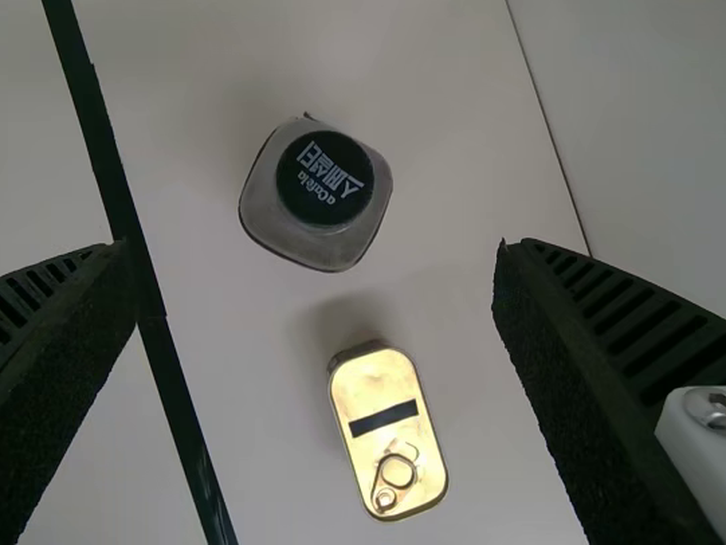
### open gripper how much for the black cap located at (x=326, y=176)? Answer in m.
Roughly 0.037 meters.

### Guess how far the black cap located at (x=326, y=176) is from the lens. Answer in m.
The depth is 0.204 meters.

